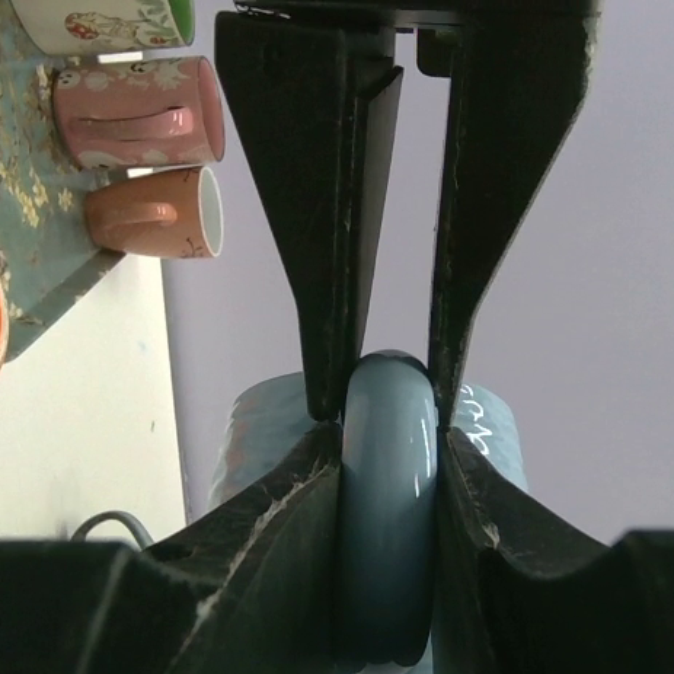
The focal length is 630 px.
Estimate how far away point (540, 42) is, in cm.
10.2
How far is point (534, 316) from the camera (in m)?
0.720
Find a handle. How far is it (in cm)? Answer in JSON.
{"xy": [168, 124], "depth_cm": 47.1}
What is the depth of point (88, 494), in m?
0.511
